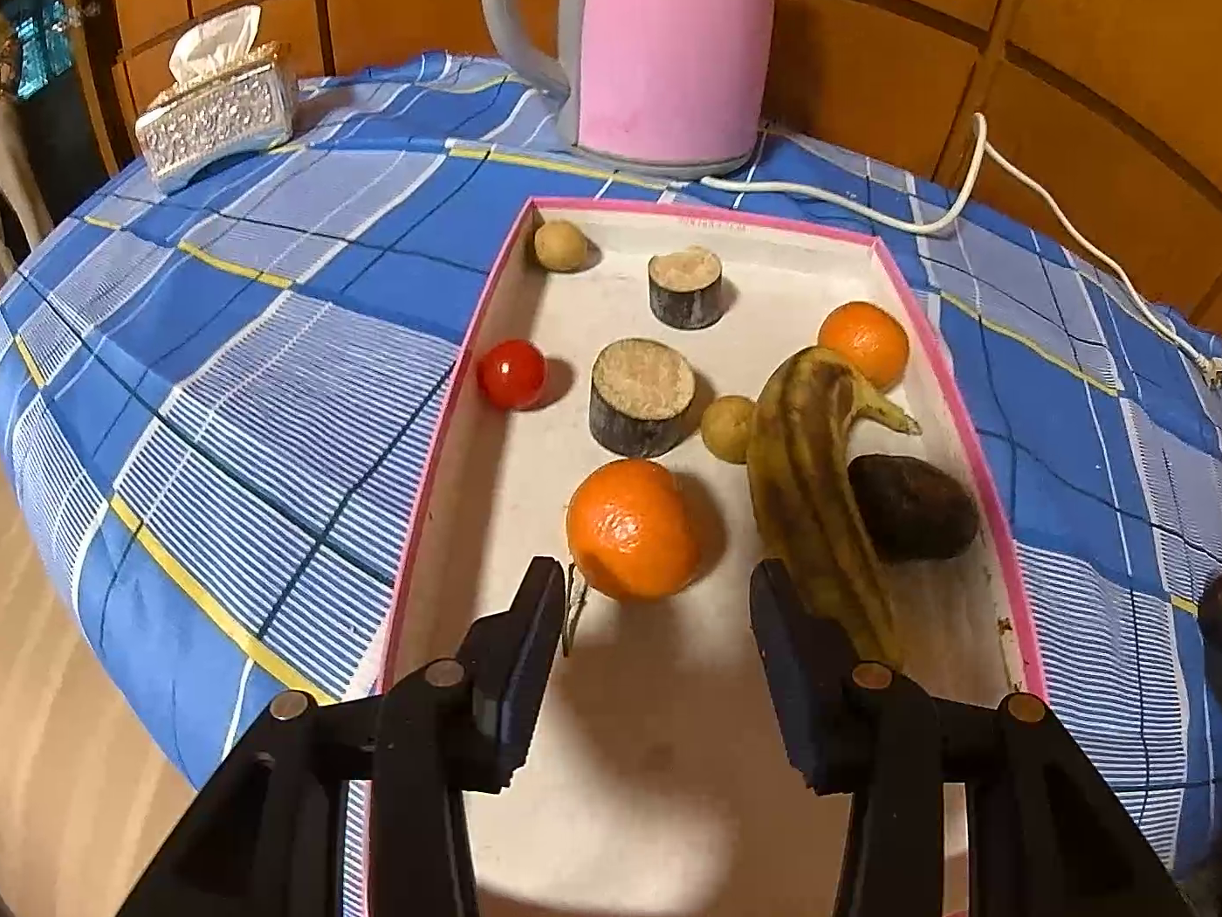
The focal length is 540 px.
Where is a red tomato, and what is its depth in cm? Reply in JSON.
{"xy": [511, 375], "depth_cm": 18.7}
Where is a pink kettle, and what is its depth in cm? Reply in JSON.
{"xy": [656, 75], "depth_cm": 27.2}
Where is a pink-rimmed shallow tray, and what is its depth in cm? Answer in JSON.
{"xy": [656, 820], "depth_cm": 12.0}
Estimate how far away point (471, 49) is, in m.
0.474
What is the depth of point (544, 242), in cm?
24.2
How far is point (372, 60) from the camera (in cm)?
49.5
